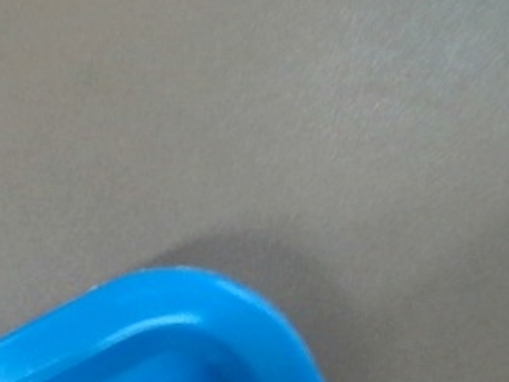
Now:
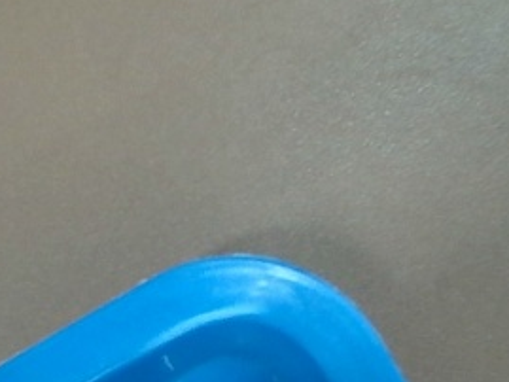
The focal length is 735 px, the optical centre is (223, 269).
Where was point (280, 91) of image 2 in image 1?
[243, 101]
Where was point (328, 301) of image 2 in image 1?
[261, 315]
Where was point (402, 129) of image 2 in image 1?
[357, 143]
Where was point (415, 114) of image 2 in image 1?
[370, 128]
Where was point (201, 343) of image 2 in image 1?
[149, 342]
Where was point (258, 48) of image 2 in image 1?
[223, 58]
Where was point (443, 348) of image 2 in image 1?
[382, 352]
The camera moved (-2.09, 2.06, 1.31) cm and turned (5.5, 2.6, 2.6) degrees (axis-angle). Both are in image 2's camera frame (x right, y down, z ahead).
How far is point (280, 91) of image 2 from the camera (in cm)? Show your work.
Match in image 1: (243, 101)
Lens distortion: small
Without the rotation = (243, 101) rotated by (-5.5, -2.6, -2.6) degrees = (204, 174)
Parallax in y = 174 - 91 = 83 px
Pixels from centre = 174 - 269 = -95 px
Depth = (focal length · move down - pixels from centre · move ahead) / parallax = (735 · 2.06 - (-95) · 1.31) / 83 = (1514.1 - (-124.45)) / 83 = 1638.55 / 83 = 19.7 cm
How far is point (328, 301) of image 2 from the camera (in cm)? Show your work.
Match in image 1: (261, 315)
Lens distortion: small
Without the rotation = (261, 315) rotated by (-5.5, -2.6, -2.6) degrees = (232, 385)
Parallax in x = 232 - 328 = -96 px
Pixels from centre = 232 - 223 = 9 px
Depth = (focal length · move right - pixels from centre · move ahead) / parallax = (735 · (-2.09) - 9 · 1.31) / (-96) = (-1536.15 - 11.79) / (-96) = -1547.94 / (-96) = 16.1 cm
